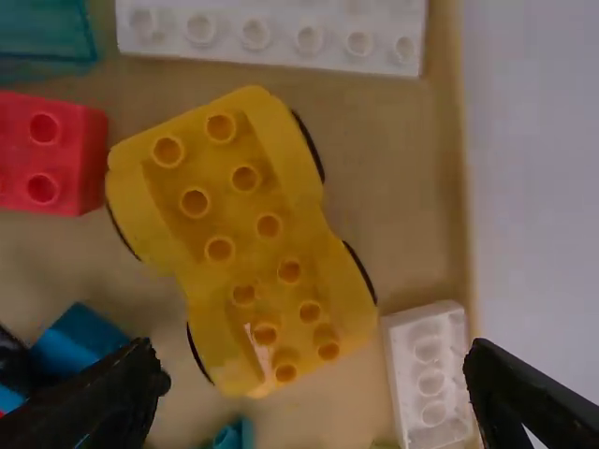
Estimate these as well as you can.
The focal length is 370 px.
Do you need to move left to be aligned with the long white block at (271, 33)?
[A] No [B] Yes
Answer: [B]
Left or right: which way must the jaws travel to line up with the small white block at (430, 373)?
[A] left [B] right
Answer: [B]
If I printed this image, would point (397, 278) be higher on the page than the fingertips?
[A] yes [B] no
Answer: [A]
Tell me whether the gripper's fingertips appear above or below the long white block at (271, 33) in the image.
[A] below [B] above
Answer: [A]
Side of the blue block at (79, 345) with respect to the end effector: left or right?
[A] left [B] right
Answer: [A]
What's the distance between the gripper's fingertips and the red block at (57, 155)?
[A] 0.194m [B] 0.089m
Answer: [B]
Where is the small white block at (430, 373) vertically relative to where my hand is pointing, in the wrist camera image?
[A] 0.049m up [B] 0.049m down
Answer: [B]
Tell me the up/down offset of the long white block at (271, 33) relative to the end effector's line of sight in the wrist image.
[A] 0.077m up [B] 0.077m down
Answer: [A]
